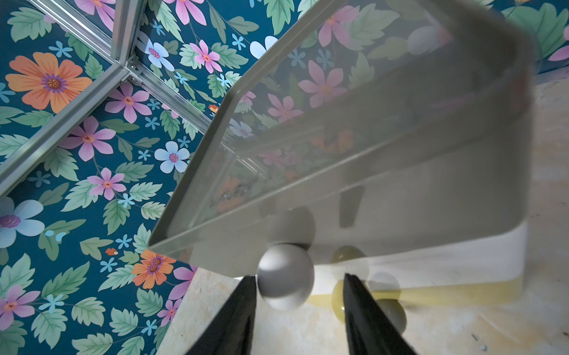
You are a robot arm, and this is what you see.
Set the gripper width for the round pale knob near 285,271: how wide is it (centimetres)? roughly 2.7 centimetres
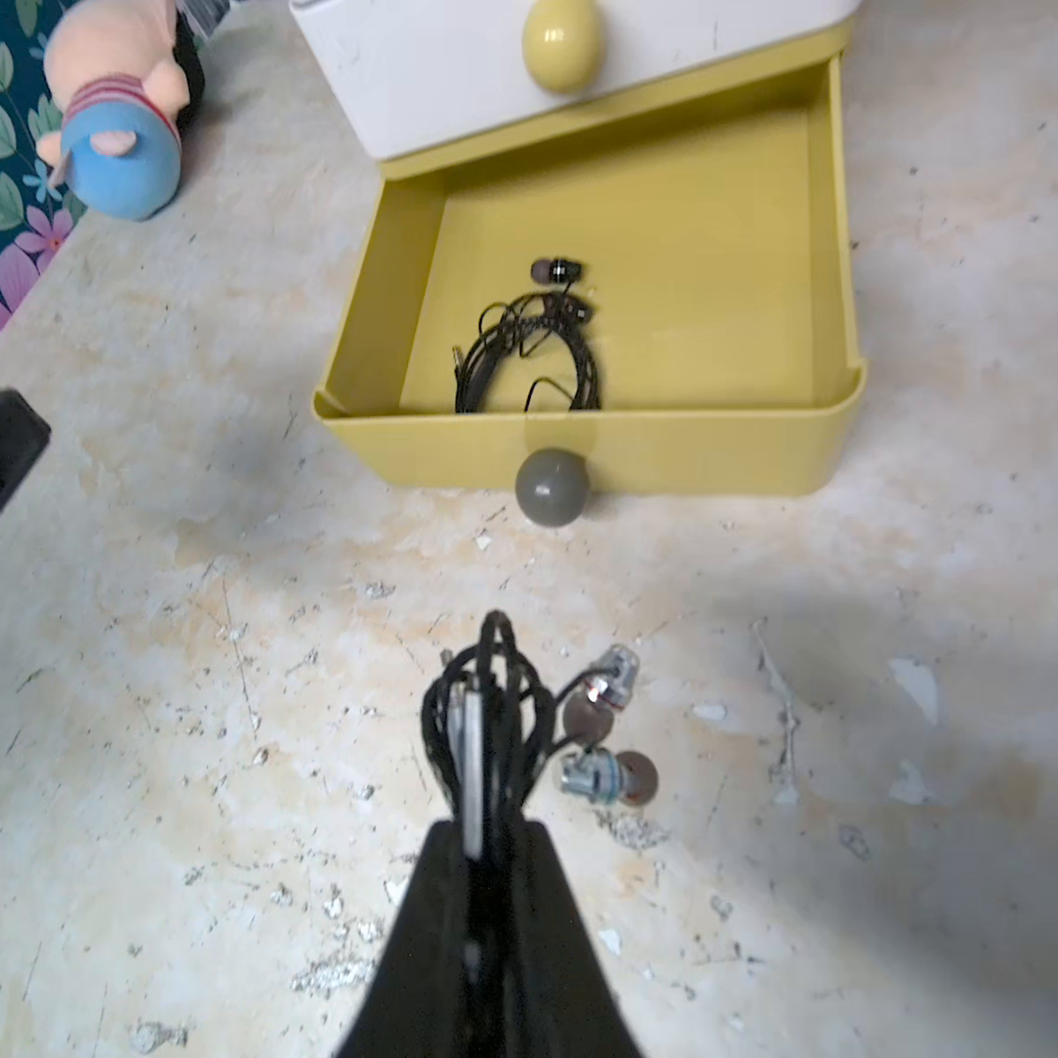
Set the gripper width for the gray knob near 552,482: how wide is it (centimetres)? roughly 2.7 centimetres
